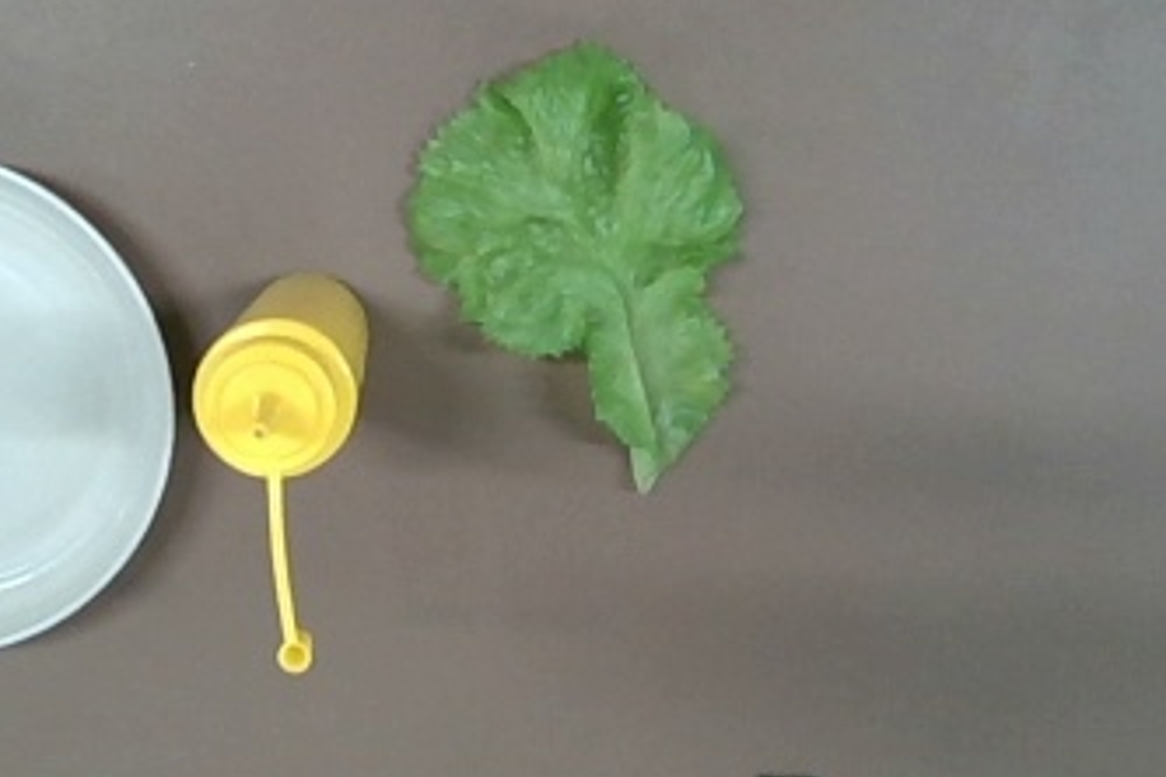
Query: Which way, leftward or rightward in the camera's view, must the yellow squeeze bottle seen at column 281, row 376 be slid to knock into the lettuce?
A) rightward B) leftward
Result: A)
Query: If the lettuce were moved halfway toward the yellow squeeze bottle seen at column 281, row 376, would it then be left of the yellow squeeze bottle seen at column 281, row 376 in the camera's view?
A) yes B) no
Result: B)
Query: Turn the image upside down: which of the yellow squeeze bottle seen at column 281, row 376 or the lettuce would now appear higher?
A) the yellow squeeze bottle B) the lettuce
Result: A)
